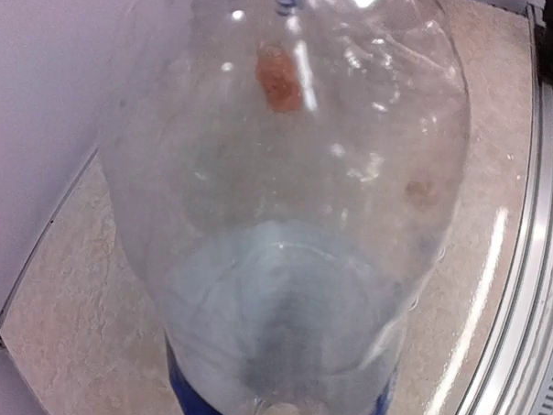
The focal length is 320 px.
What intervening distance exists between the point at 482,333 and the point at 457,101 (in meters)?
0.327

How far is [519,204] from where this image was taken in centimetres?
33.2

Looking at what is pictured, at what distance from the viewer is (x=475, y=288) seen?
30.9 cm

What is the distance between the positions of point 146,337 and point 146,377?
0.178 ft

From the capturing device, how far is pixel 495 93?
413mm

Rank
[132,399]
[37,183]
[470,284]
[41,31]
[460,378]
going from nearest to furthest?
[460,378] → [470,284] → [132,399] → [41,31] → [37,183]

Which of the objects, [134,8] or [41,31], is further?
[134,8]

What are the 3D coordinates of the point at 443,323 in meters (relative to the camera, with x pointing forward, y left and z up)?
(0.303, -0.181, -0.125)

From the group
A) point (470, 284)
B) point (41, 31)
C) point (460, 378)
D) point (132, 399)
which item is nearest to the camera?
point (460, 378)

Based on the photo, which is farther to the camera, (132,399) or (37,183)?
(37,183)

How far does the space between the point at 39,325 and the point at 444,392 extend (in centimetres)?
60.8

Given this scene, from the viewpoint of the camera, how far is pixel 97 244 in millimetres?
468

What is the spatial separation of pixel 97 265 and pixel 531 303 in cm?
59.9

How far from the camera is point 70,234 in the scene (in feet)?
1.618

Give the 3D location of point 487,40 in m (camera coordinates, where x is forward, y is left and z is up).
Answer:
(0.468, -0.401, 0.319)

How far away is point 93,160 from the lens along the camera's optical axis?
563 mm

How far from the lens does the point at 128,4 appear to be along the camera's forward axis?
51.8cm

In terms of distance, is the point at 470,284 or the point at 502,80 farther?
the point at 502,80

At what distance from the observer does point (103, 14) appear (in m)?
0.487

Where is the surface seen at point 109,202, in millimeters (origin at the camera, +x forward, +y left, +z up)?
(499, 283, 9)

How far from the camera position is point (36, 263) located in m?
0.490

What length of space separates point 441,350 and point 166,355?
0.325 m

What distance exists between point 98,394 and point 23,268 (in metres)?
0.343
